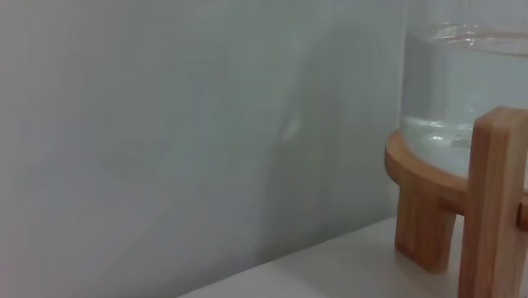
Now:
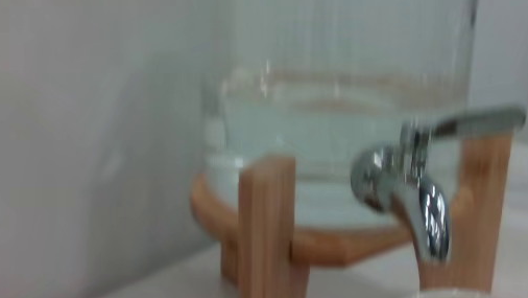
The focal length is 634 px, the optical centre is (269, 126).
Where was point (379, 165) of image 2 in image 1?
out of view
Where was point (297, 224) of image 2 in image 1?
[525, 186]
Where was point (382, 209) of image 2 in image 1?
out of view
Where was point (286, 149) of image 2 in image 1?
[517, 101]
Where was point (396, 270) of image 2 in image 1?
out of view
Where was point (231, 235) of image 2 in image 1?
[446, 194]
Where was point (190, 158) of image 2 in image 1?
[366, 125]
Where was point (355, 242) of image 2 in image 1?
out of view
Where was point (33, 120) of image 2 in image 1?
[227, 72]
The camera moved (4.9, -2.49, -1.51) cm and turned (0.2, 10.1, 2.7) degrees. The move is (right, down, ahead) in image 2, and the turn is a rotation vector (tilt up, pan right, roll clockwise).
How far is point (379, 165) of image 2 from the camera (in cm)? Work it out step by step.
Same point in image 1: out of view, so can't triangulate
Depth ≈ 29.6 cm
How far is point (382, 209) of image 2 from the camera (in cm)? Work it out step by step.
Same point in image 1: out of view, so can't triangulate
Depth ≈ 30.0 cm
